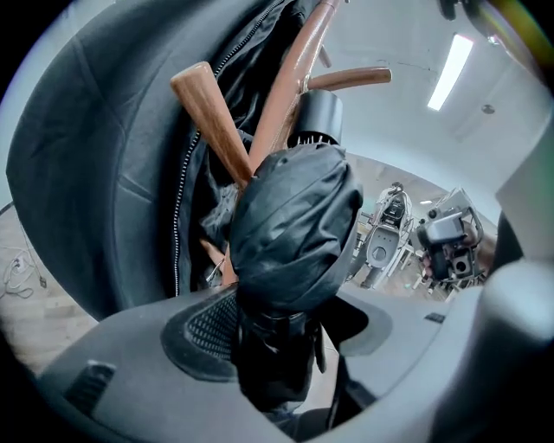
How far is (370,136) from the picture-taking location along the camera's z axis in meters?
2.26

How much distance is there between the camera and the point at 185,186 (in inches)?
3.91

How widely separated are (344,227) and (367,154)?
3.54 m

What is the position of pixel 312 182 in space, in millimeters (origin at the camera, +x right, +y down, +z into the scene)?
(19, -21, 68)

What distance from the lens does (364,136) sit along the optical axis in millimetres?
2341

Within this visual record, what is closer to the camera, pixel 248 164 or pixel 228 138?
pixel 228 138

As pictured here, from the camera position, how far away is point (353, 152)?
2690 millimetres

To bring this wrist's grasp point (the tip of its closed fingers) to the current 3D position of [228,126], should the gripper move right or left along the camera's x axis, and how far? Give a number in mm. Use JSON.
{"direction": "left", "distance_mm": 34}

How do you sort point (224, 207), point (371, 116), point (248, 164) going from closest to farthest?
1. point (248, 164)
2. point (224, 207)
3. point (371, 116)

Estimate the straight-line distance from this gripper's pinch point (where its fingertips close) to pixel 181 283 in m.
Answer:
0.12

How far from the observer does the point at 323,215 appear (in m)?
0.07

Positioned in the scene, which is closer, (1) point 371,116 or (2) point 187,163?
(2) point 187,163

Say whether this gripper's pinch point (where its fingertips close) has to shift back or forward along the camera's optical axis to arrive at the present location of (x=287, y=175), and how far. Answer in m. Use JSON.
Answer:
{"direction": "back", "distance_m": 0.040}

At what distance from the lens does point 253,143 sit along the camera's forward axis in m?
0.11

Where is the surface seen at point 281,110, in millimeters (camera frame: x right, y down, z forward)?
(3, -98, 94)

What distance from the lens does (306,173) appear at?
0.07 m

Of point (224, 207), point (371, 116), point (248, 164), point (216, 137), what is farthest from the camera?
point (371, 116)

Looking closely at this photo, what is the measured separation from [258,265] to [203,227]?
100 mm

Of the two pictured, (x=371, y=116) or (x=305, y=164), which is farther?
(x=371, y=116)

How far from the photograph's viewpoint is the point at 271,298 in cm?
7.6

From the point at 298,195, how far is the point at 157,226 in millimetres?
120

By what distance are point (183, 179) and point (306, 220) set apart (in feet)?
0.35

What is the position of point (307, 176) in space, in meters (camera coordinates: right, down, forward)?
(0.016, -0.025, 0.069)

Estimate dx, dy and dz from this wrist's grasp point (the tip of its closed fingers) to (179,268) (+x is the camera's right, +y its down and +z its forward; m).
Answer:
(-0.118, 0.000, 0.010)

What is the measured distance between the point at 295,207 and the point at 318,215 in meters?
0.01

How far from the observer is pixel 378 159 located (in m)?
2.39
